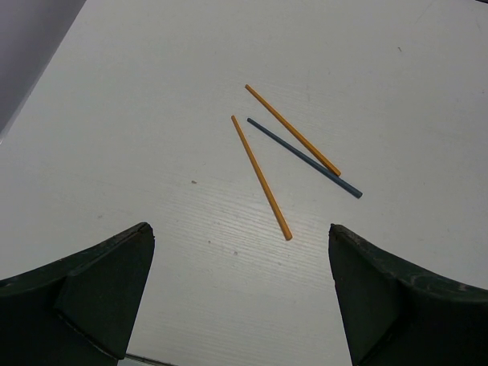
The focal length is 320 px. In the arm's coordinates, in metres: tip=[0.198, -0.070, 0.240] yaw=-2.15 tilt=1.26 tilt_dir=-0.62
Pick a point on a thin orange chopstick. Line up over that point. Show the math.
Thin orange chopstick: pixel (265, 185)
Where the gripper would land: (219, 282)
Gap right in the image: about 0.052 m
Gap up in the image: about 0.123 m
Image right, in the arm's axes = (cos(yaw), sin(yaw)) = (cos(-2.15), sin(-2.15)) = (-0.547, -0.837)
Image up, in the arm's axes = (-sin(yaw), cos(yaw)) = (0.837, -0.547)
Move = gap right * image right + gap up * image up = 0.052 * (-0.547, -0.837) + 0.123 * (0.837, -0.547) = (0.075, -0.111) m
Goal = tip + move = (0.198, -0.070) + (0.075, -0.111) = (0.273, -0.181) m
Length of the move = sqrt(0.075^2 + (-0.111)^2) = 0.134 m
Lined up before the move (within 0.02 m)? 0.134 >= 0.02, so no
